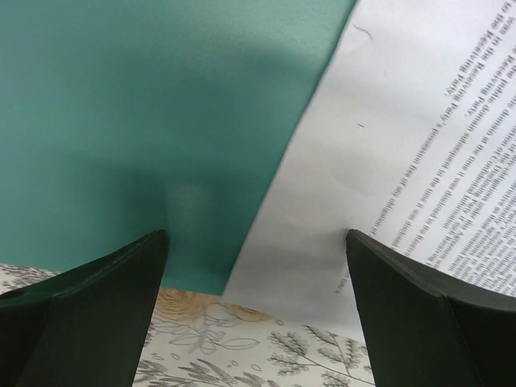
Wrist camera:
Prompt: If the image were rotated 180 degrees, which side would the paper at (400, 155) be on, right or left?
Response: Left.

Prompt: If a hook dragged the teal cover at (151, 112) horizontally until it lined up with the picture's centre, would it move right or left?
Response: Right.

